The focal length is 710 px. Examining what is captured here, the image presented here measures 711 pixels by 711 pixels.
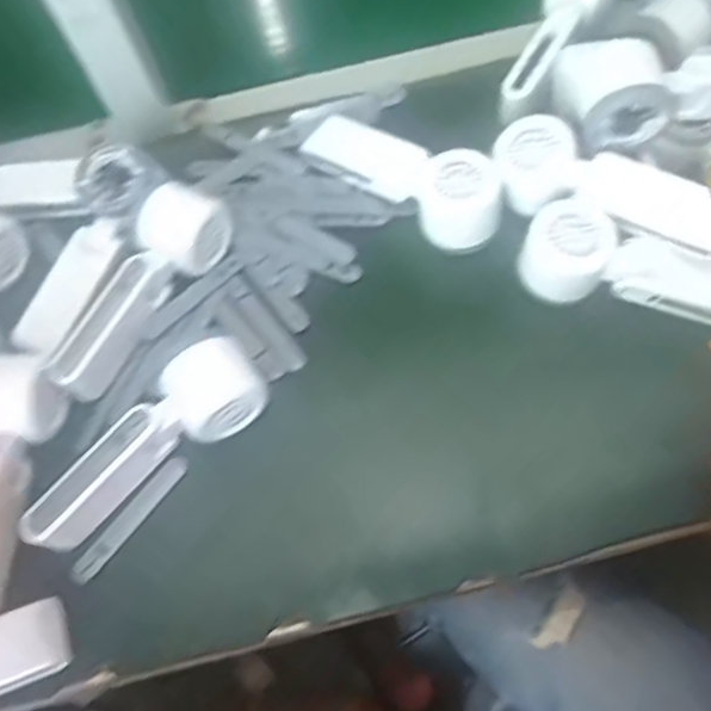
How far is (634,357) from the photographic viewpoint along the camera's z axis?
488 millimetres

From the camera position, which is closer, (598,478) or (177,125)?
(598,478)

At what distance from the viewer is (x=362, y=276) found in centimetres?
52.2

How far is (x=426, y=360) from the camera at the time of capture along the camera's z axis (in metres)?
0.51

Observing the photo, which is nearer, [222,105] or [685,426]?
[685,426]

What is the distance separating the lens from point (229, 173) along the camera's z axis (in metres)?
0.58

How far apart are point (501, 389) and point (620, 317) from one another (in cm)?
9.7

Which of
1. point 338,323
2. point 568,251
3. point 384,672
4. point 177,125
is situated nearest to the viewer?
point 568,251

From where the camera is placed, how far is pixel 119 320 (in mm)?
490

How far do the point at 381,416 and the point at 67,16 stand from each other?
344 mm

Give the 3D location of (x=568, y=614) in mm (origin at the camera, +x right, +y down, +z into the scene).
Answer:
(153, 187, 499)

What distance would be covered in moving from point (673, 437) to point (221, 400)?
0.30m

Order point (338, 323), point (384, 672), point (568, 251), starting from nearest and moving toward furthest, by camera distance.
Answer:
1. point (568, 251)
2. point (338, 323)
3. point (384, 672)

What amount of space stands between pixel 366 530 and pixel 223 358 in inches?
5.98

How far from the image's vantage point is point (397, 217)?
53.7 centimetres

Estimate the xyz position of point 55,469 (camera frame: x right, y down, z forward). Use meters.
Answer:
(-0.203, 0.078, 0.486)

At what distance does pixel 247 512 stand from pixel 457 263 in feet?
0.77

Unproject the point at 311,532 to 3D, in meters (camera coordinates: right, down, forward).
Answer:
(-0.029, 0.120, 0.477)

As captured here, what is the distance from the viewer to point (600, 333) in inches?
19.52

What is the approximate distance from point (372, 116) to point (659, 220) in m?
0.25

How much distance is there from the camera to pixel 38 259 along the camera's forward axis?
0.56 meters

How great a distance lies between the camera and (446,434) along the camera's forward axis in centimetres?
49.9

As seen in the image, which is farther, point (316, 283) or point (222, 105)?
point (222, 105)
